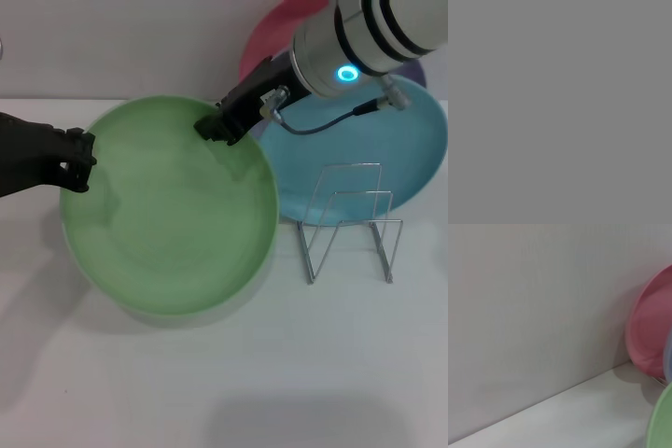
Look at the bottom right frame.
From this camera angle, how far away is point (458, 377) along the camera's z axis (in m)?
0.408

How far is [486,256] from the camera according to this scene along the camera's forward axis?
0.336 m

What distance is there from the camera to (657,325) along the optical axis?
47.1 cm

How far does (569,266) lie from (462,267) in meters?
0.141

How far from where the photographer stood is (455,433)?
46.2 centimetres

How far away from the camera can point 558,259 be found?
1.254 feet

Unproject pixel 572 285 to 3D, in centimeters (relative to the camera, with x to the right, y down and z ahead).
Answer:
(1.9, -7.4, 41.6)

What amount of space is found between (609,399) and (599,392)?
26 millimetres

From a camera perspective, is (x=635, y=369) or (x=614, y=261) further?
(x=635, y=369)

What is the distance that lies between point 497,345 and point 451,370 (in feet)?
0.227

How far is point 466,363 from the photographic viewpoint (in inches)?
15.82

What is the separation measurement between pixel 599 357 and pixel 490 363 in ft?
0.681

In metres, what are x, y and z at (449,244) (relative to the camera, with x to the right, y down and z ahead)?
(-0.118, -0.098, 0.313)

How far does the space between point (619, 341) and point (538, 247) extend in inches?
10.04

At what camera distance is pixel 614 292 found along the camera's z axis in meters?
0.465

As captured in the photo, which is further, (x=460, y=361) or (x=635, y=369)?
(x=635, y=369)

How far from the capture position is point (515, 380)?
18.15 inches

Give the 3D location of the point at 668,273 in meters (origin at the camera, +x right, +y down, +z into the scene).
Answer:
(0.160, -0.092, 0.415)

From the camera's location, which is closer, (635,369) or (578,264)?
(578,264)

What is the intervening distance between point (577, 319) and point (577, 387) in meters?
0.147

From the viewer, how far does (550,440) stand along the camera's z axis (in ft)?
1.445
